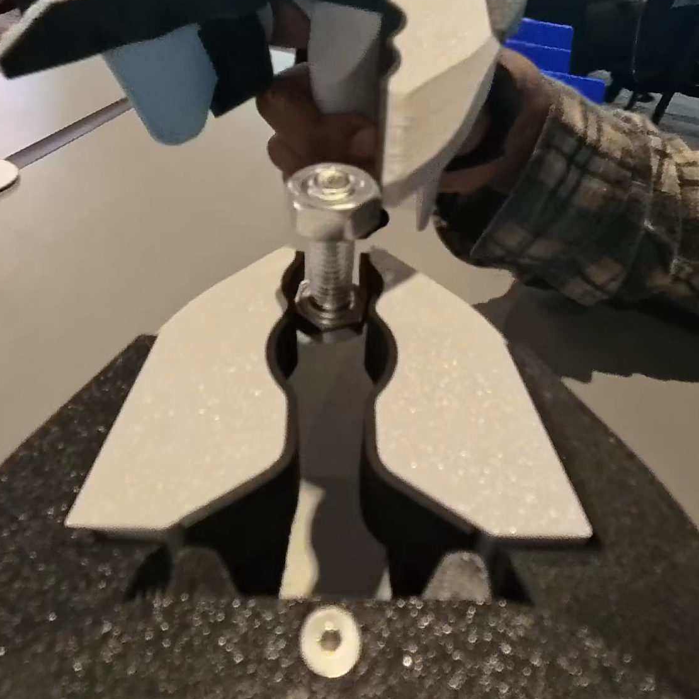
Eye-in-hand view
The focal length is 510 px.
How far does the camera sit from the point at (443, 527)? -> 0.069 m
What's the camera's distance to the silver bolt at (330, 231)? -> 0.093 m
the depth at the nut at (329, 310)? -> 0.113 m
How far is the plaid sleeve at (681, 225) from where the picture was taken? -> 0.282 m
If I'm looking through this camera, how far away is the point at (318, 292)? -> 0.110 m
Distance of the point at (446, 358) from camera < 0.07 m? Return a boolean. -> False
